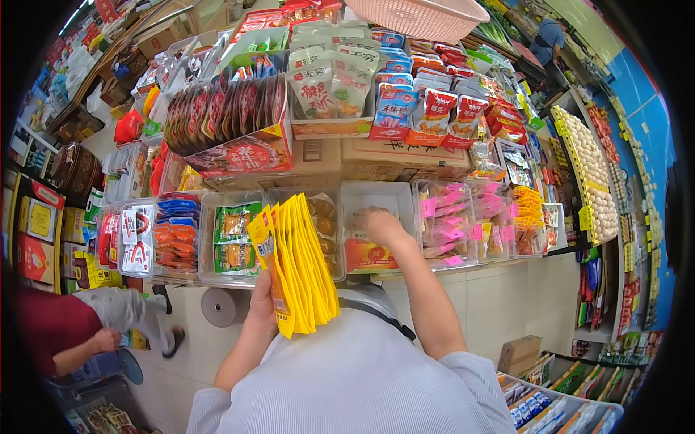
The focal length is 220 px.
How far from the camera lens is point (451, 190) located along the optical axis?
0.460 metres

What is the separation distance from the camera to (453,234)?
1.396ft

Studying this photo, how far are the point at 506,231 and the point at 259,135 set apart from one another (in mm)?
593

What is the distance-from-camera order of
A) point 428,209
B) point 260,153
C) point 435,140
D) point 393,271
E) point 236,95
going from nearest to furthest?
point 236,95, point 260,153, point 435,140, point 428,209, point 393,271

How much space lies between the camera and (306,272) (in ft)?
0.930

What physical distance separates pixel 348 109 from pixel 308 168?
0.417 feet

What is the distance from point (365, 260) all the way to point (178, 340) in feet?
4.624

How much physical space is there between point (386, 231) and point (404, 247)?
4.8 centimetres

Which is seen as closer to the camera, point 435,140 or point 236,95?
point 236,95

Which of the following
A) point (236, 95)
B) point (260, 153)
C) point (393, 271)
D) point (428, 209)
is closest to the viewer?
point (236, 95)

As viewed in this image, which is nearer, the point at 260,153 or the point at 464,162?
the point at 260,153

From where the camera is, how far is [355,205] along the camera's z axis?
57.4 cm

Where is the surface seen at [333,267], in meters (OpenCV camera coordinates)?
(-0.021, 0.106, 0.487)

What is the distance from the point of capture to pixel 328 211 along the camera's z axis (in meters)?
0.488

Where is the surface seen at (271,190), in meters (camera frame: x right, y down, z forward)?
(-0.150, -0.060, 0.447)

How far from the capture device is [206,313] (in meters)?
1.009

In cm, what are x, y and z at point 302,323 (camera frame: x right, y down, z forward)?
(-5.1, 13.2, 25.7)

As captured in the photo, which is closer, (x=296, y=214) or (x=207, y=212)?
(x=296, y=214)

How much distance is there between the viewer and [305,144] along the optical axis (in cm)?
40.4

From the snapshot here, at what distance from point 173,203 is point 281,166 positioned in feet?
0.916

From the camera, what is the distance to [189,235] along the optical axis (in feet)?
1.301

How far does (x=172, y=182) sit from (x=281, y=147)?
415mm

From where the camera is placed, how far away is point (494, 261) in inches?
19.87
